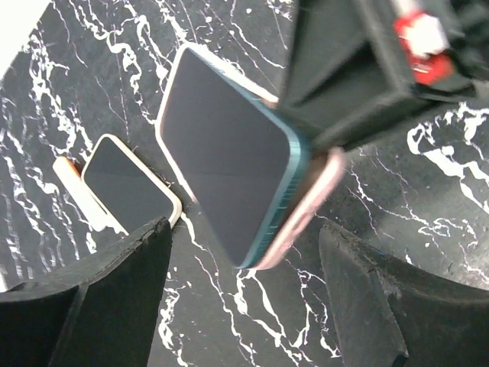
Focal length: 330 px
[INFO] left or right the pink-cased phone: right
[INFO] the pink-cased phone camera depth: 0.150 m
